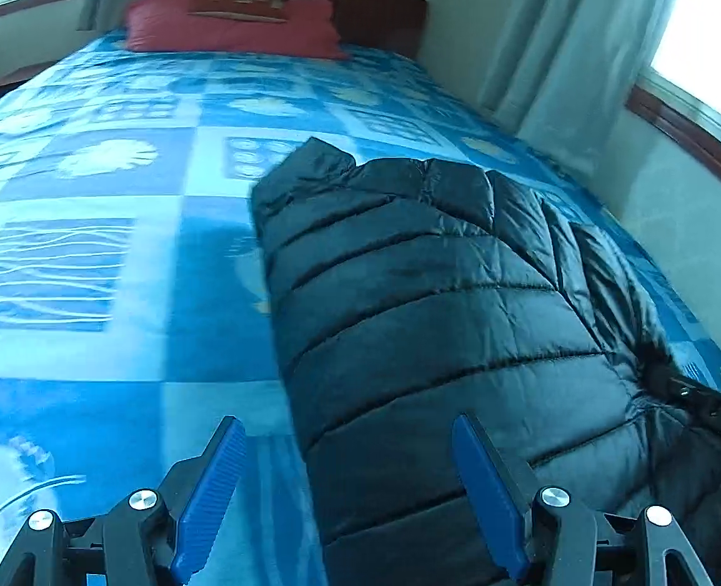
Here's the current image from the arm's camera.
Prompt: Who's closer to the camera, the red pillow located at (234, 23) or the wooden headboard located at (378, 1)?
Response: red pillow

